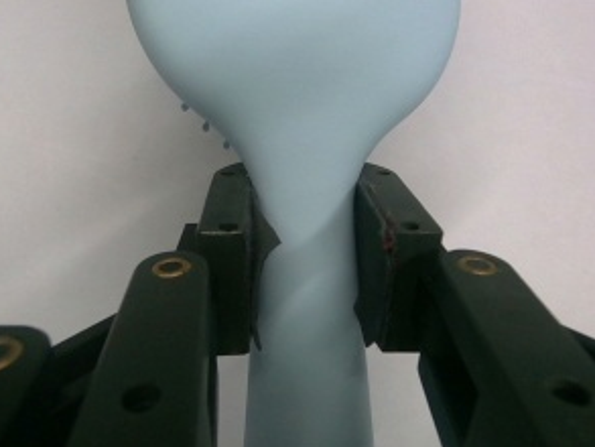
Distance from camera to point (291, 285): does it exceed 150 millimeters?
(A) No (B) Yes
(A)
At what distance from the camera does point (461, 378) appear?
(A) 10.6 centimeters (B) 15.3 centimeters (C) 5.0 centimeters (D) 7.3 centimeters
(D)
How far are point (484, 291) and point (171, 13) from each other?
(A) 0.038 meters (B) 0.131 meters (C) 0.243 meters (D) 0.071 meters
(D)
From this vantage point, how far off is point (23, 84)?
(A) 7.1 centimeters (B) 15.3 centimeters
(B)
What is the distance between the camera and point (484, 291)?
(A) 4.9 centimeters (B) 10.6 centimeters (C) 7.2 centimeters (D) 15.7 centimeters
(C)
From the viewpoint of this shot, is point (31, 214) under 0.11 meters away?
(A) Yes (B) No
(B)
